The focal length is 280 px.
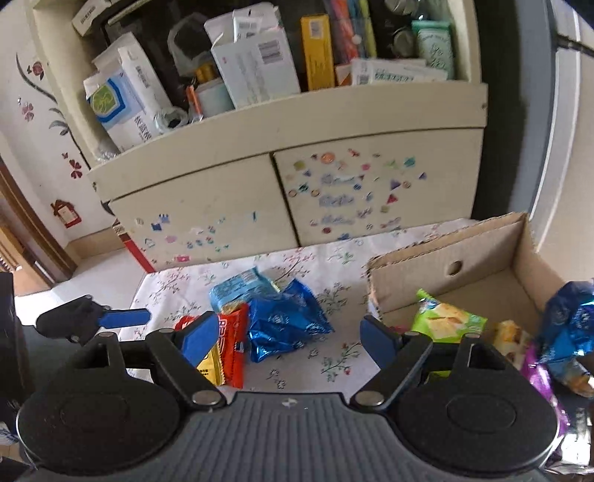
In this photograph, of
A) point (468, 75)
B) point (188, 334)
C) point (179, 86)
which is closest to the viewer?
point (188, 334)

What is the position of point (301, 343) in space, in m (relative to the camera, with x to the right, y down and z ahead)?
(0.013, 0.091, 0.267)

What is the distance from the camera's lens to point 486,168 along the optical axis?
13.85 inches

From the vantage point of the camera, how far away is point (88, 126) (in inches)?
11.46

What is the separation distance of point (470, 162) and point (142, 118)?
42.5cm

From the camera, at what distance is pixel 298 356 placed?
0.271m

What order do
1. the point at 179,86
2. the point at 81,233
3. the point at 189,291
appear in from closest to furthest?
the point at 179,86, the point at 189,291, the point at 81,233

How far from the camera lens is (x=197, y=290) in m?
0.386

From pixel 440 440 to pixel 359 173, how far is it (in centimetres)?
30.8

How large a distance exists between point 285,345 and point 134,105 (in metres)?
0.338

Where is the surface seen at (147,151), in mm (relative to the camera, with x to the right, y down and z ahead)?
(-177, -128, 295)

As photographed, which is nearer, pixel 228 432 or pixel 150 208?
pixel 228 432

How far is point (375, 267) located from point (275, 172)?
170mm

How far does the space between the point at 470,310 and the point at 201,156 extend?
347 mm

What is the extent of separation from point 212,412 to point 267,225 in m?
0.329

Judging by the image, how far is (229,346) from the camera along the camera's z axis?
0.874ft

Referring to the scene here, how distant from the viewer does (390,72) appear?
235 mm

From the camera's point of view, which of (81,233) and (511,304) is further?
(81,233)

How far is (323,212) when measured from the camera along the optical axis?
0.355m

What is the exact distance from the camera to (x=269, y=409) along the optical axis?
5.4cm

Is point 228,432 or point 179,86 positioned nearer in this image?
point 228,432

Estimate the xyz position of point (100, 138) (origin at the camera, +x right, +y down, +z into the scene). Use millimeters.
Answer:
(-280, -171, 314)

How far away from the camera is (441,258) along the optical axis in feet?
0.745
